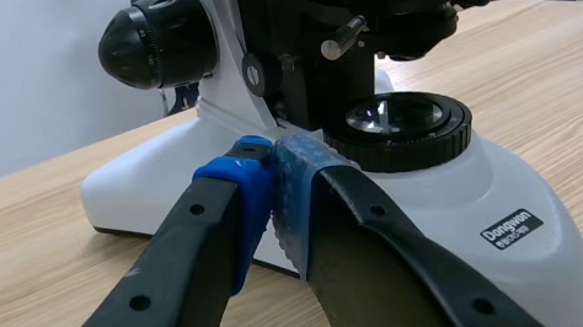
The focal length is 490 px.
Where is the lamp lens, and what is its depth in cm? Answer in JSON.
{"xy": [399, 118], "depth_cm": 21.5}
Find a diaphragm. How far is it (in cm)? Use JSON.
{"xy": [375, 0], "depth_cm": 16.5}
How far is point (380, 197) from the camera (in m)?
0.097
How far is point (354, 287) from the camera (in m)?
0.095
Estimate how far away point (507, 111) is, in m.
0.391
